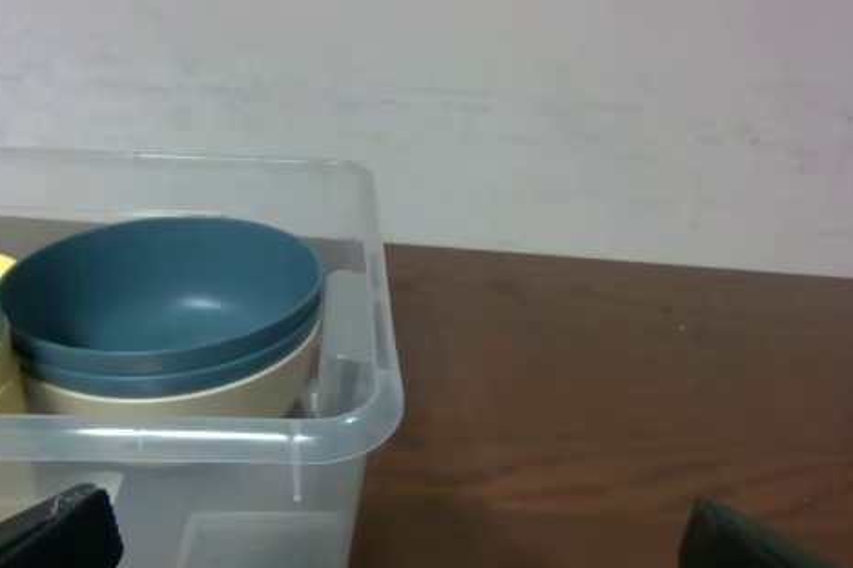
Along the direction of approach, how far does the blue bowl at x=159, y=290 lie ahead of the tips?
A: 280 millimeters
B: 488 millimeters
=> A
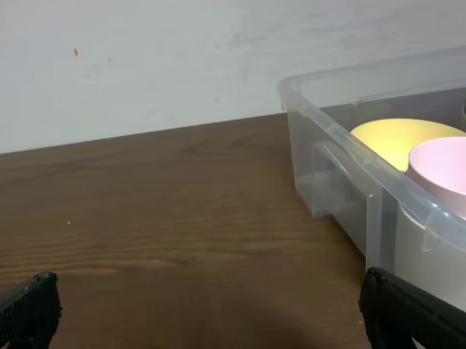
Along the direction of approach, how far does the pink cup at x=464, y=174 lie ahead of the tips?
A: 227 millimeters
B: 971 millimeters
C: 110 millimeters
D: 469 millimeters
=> C
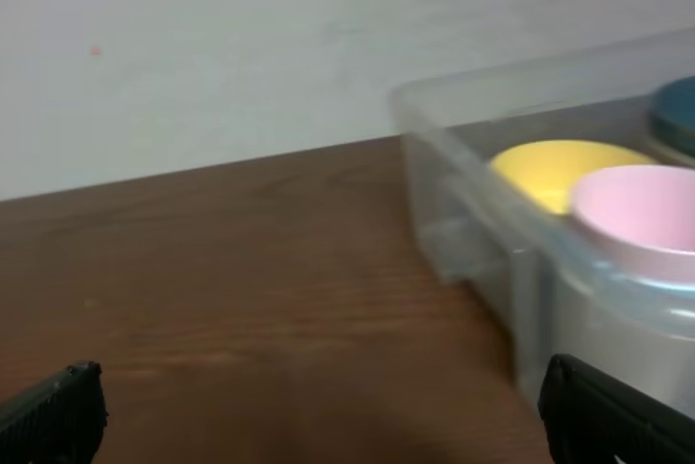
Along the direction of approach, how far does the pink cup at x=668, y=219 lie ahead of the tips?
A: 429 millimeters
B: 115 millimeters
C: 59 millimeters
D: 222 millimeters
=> B
